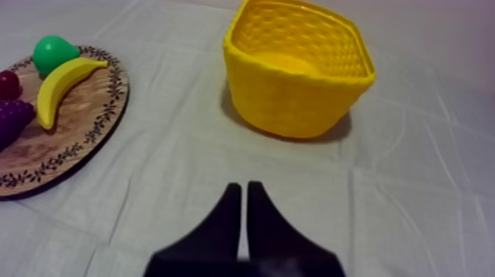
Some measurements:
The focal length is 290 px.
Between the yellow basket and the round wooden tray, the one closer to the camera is the round wooden tray.
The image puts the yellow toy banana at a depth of 320 mm.
